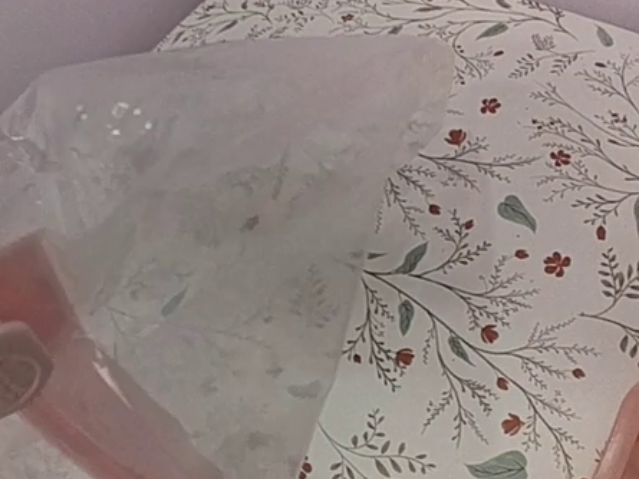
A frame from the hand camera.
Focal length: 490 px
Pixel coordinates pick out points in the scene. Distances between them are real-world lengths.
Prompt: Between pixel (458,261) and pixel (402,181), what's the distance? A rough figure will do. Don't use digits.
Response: Eight centimetres

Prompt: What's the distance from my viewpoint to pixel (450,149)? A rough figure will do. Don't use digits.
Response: Thirty-five centimetres

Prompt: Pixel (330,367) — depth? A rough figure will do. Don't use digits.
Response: Thirty centimetres

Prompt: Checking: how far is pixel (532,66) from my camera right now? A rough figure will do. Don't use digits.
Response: Thirty-six centimetres

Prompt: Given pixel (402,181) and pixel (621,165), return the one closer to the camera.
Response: Pixel (621,165)

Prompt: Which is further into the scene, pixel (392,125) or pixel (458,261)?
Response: Pixel (392,125)

